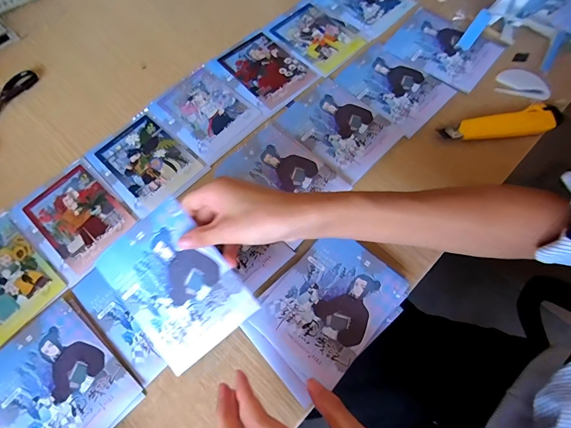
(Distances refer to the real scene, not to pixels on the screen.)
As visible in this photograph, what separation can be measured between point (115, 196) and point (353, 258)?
30.8 centimetres

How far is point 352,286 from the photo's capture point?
1.242 feet

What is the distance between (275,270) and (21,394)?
0.935 ft

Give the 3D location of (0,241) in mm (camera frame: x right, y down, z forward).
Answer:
(-347, 34, 436)

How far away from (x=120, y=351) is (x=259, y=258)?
0.581 ft

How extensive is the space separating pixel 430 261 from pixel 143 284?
31.1 cm

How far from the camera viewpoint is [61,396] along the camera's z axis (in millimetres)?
360

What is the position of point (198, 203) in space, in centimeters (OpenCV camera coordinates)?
(-8.3, -1.0, 34.2)

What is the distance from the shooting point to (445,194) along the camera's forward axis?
0.320 m

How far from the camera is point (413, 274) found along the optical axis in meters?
0.395

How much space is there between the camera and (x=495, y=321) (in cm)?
99.1

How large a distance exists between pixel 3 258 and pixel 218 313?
0.287m

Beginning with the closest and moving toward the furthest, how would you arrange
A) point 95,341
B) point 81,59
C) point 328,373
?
point 328,373
point 95,341
point 81,59

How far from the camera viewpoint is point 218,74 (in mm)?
517

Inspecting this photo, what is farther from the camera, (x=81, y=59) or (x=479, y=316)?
(x=479, y=316)

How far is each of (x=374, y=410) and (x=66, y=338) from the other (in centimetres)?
36.4

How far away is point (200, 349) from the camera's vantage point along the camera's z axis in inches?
13.53

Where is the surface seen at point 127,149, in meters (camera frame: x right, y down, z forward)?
(-0.212, -0.086, 0.477)

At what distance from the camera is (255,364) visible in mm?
372

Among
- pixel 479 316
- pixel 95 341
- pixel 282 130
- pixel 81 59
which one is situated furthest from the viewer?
pixel 479 316

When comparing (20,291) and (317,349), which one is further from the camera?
(20,291)

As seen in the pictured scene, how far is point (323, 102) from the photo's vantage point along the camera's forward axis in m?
0.485

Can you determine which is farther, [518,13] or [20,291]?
[518,13]
